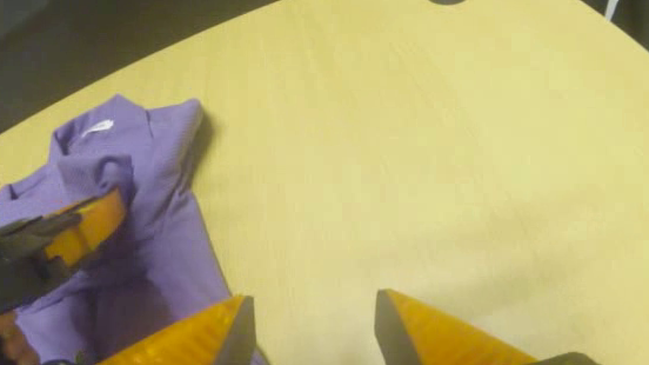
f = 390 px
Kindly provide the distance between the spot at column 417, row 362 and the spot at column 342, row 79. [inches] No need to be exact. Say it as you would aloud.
thirteen inches
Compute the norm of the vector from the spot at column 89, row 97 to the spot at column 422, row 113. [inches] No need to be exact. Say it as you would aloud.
twenty-one inches
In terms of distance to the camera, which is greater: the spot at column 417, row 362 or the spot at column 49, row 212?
the spot at column 49, row 212
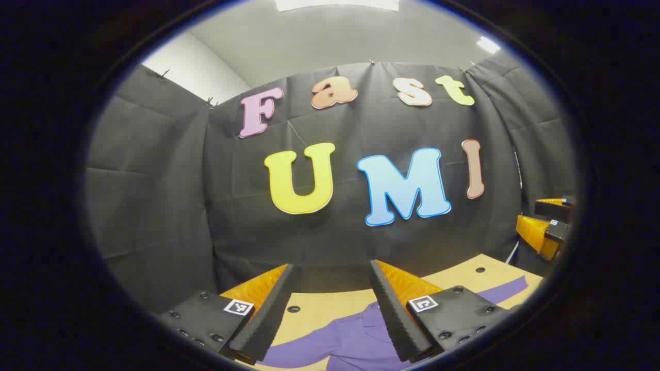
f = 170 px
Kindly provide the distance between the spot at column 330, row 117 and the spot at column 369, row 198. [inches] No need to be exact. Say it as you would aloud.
ten inches
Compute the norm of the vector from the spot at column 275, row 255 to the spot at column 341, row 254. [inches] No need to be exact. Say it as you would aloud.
seven inches
